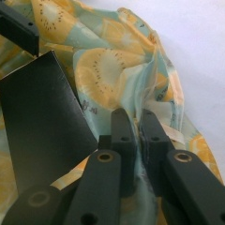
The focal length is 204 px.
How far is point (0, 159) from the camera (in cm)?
15.8
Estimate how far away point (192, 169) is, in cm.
6.5
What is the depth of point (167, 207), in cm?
6.8
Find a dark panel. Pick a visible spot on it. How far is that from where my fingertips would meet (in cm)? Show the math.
Where the fingertips would meet: pixel (129, 127), depth ≈ 11.2 cm
Dark panel: pixel (41, 122), depth ≈ 11.1 cm
Forward = object depth - fingertip depth = 11.1 - 11.2 = -0.1 cm
Right of the fingertips ≈ -4.8 cm
Down from the fingertips ≈ -0.3 cm
Distance = sqrt(forward^2 + right^2 + down^2) = sqrt((-0.1)^2 + (-4.8)^2 + (-0.3)^2) = 4.8 cm
